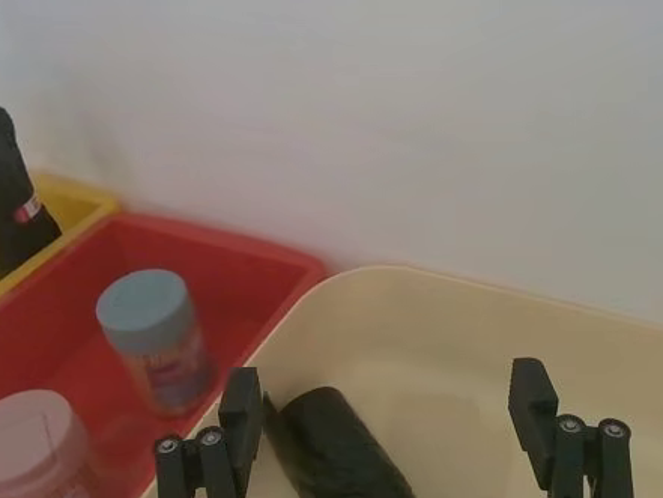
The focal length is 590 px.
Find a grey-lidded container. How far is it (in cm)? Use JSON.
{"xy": [143, 312], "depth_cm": 31.7}
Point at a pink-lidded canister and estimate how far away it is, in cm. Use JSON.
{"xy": [23, 459], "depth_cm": 25.0}
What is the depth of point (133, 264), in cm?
43.0
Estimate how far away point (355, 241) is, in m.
0.37
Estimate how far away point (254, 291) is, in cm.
39.4
